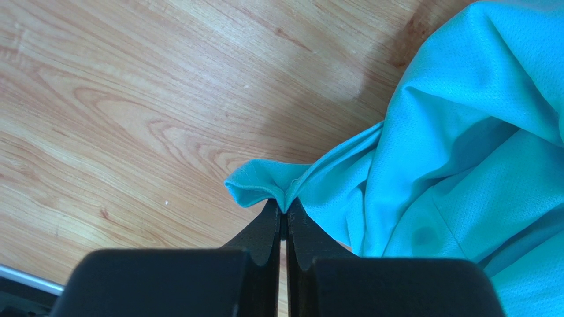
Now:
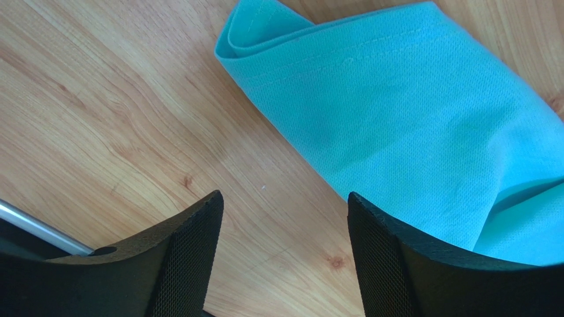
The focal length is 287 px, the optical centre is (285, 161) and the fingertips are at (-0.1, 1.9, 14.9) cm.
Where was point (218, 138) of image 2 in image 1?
[106, 171]
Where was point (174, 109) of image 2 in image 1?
[61, 157]
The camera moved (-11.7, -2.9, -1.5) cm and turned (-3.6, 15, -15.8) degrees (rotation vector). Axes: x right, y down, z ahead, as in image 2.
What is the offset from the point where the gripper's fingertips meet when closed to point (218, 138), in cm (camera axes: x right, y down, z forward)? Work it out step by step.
In image 1: (106, 171)
Lens distortion: small
With the camera's turn undone = (106, 171) rotated by (3.6, -15, 15.8) degrees = (-15, 80)
Disparity in x = -15 - 218 = -233 px
Pixels from centre = -15 - 285 = -300 px
Depth = (focal length · move right - pixels from centre · move ahead) / disparity = (287 · (-11.7) - (-300) · (-1.5)) / (-233) = (-3357.9 - 450) / (-233) = -3807.9 / (-233) = 16.3 cm
Right of the camera = (x - centre x) · depth / focal length = (218 - 285) · 16.3 / 287 = -3.8 cm
Down from the camera = (y - centre y) · depth / focal length = (138 - 161) · 16.3 / 287 = -1.3 cm
Offset = (right, down, depth) - fingertips = (-3.8, -1.3, 16.3) - (-0.1, 1.9, 14.9) = (-3.7, -3.2, 1.4) cm
Would the fingertips close on that exact spot? no
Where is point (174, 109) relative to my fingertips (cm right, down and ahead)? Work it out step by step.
In image 1: (61, 157)
Lens distortion: small
With the camera's turn undone = (61, 157) rotated by (3.6, -15, 15.8) degrees = (-81, 42)
Disparity in x = -81 - 174 = -255 px
Pixels from centre = -81 - 285 = -366 px
Depth = (focal length · move right - pixels from centre · move ahead) / disparity = (287 · (-11.7) - (-366) · (-1.5)) / (-255) = (-3357.9 - 549) / (-255) = -3906.9 / (-255) = 15.3 cm
Right of the camera = (x - centre x) · depth / focal length = (174 - 285) · 15.3 / 287 = -5.9 cm
Down from the camera = (y - centre y) · depth / focal length = (109 - 161) · 15.3 / 287 = -2.8 cm
Offset = (right, down, depth) - fingertips = (-5.9, -2.8, 15.3) - (-0.1, 1.9, 14.9) = (-5.8, -4.7, 0.4) cm
Would the fingertips close on that exact spot? no
